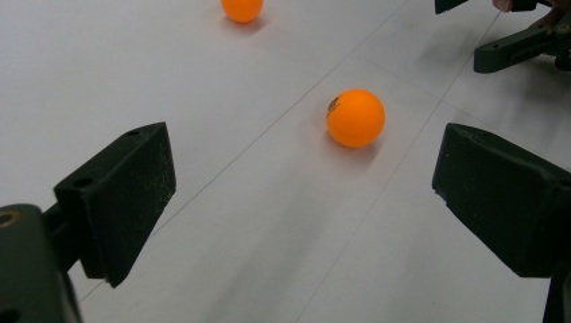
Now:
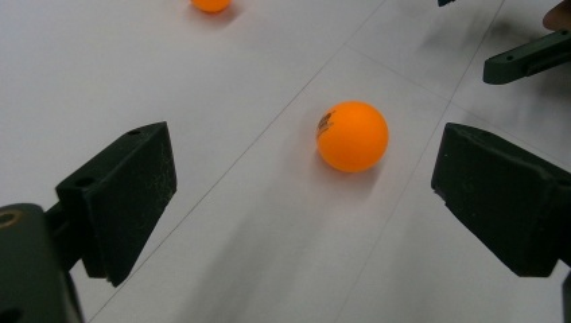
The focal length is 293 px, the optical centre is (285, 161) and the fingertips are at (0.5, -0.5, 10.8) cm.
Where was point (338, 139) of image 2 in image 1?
[343, 117]
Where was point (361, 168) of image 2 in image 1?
[361, 144]
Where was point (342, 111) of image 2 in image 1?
[348, 95]
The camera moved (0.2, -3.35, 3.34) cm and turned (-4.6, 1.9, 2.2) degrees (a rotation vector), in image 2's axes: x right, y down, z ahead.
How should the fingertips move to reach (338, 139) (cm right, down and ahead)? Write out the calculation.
In image 1: (343, 117)
Lens distortion: small
Without the rotation = (343, 117) rotated by (4.6, -1.9, -2.2) degrees = (332, 91)
Disparity in y = 91 - 139 = -48 px
Pixels from centre = 91 - 161 = -70 px
Depth = (focal length × move down - pixels from centre × move ahead) / disparity = (293 × (-3.35) - (-70) × 3.34) / (-48) = (-981.55 - (-233.8)) / (-48) = -747.75 / (-48) = 15.6 cm
Right of the camera = (x - centre x) × depth / focal length = (338 - 285) × 15.6 / 293 = 2.8 cm
Down from the camera = (y - centre y) × depth / focal length = (139 - 161) × 15.6 / 293 = -1.2 cm
Offset = (right, down, depth) - fingertips = (2.8, -1.2, 15.6) - (0.5, -0.5, 10.8) = (2.3, -0.7, 4.8) cm
Would closing now pinch that exact spot? no
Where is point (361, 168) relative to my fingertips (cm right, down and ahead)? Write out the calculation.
In image 1: (361, 144)
Lens distortion: small
Without the rotation = (361, 144) rotated by (4.6, -1.9, -2.2) degrees = (350, 118)
Disparity in y = 118 - 168 = -50 px
Pixels from centre = 118 - 161 = -43 px
Depth = (focal length × move down - pixels from centre × move ahead) / disparity = (293 × (-3.35) - (-43) × 3.34) / (-50) = (-981.55 - (-143.62)) / (-50) = -837.93 / (-50) = 16.8 cm
Right of the camera = (x - centre x) × depth / focal length = (361 - 285) × 16.8 / 293 = 4.4 cm
Down from the camera = (y - centre y) × depth / focal length = (168 - 161) × 16.8 / 293 = 0.4 cm
Offset = (right, down, depth) - fingertips = (4.4, 0.4, 16.8) - (0.5, -0.5, 10.8) = (3.9, 0.9, 6.0) cm
Would closing now pinch that exact spot? no
